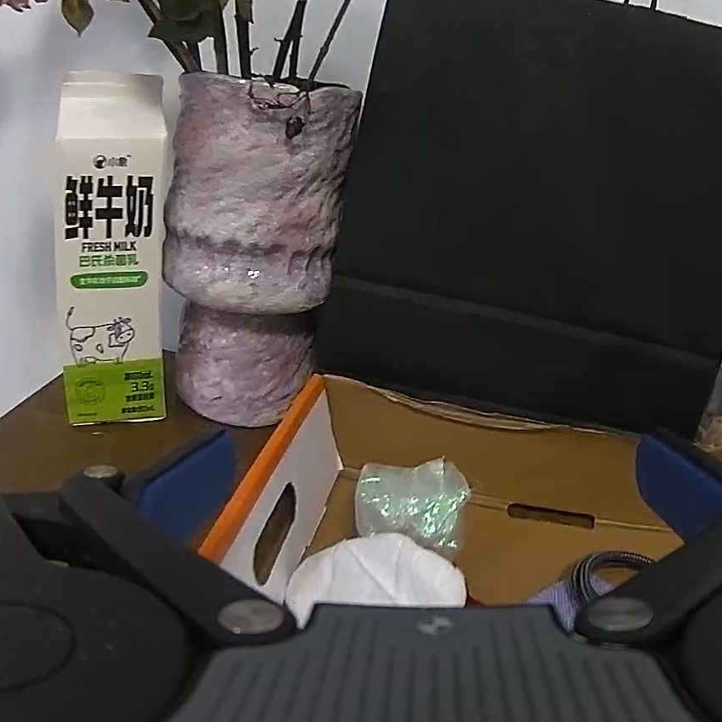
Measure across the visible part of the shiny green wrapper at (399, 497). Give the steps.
True span ≈ 5.7 cm
Edges: (355, 486), (464, 513)
Span in pixels = sqrt((464 - 355)^2 + (513 - 486)^2) = 112 px
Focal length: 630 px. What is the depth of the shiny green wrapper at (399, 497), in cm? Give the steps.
Distance from the camera = focal length * true span / span in pixels = 630 * 5.7 / 112 = 32.1 cm
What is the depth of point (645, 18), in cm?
33.4
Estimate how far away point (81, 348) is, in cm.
36.6
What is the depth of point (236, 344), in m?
0.411
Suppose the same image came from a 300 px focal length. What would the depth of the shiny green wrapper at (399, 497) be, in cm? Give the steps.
Distance from the camera = focal length * true span / span in pixels = 300 * 5.7 / 112 = 15.3 cm
